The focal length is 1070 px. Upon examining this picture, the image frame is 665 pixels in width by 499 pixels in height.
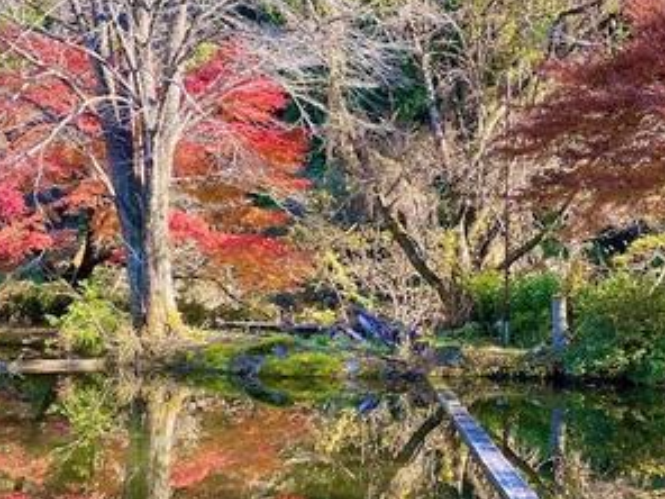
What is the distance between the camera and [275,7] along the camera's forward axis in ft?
44.2

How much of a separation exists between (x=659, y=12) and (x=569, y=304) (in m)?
4.05

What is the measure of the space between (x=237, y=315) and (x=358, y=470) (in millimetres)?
10899

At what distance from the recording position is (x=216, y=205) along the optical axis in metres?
16.1

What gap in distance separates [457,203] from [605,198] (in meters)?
5.18

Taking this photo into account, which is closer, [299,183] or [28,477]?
[28,477]

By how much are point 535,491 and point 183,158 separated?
1087 centimetres

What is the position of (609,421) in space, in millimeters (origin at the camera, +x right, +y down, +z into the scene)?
(2372, 1471, 8931)

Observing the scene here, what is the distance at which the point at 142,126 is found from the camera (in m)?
13.1

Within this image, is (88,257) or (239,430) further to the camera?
(88,257)

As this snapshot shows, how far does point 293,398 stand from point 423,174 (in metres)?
5.20

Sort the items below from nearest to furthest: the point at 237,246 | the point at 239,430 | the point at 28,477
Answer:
the point at 28,477 < the point at 239,430 < the point at 237,246

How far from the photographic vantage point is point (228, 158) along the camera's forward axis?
15.5 meters

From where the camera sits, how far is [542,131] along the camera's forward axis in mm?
10770

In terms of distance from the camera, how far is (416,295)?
43.2 ft

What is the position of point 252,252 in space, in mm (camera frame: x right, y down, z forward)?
(-1095, 60, 15401)

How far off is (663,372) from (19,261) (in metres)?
11.0

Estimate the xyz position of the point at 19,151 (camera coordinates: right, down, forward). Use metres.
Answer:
(-3.75, -1.16, 13.72)

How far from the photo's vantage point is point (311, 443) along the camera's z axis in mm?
7921

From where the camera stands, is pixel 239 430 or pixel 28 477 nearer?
pixel 28 477

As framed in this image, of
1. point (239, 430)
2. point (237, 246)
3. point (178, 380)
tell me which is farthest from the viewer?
point (237, 246)

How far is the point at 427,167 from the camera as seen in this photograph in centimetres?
1514

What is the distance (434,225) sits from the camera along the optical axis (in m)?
14.7
